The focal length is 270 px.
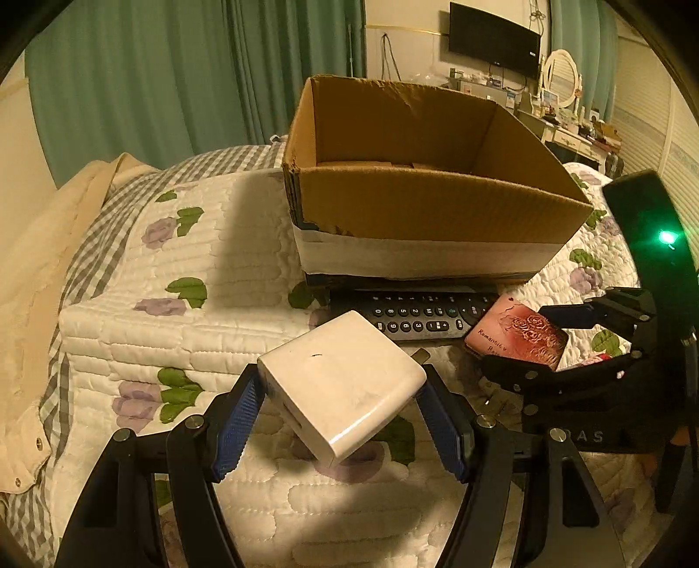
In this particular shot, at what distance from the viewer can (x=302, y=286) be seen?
0.204 m

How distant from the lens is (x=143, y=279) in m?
0.197

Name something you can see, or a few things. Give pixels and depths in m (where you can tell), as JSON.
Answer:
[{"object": "open cardboard box", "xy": [428, 206], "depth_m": 0.127}, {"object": "beige cloth", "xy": [39, 262]}, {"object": "white power adapter", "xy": [341, 389], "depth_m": 0.091}]

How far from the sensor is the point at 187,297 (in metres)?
0.190

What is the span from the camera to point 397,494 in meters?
0.102

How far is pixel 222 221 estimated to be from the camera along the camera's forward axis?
23.5 centimetres

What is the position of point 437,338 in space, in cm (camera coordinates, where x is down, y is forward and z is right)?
(2.7, 17.7, 6.8)

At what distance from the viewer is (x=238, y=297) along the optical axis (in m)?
0.194

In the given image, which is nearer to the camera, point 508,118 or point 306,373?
point 306,373

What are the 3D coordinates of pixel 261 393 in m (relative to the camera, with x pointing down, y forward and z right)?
(0.040, 0.106, -0.033)

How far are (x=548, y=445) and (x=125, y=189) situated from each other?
59.6cm

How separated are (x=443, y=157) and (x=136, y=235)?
366 millimetres

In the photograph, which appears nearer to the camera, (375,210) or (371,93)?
(375,210)

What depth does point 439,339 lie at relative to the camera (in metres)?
0.177

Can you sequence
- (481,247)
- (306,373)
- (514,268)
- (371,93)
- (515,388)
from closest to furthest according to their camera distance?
(306,373) < (515,388) < (481,247) < (514,268) < (371,93)

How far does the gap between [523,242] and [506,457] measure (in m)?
0.153

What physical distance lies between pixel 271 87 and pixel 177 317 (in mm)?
2039

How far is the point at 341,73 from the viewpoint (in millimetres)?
1394
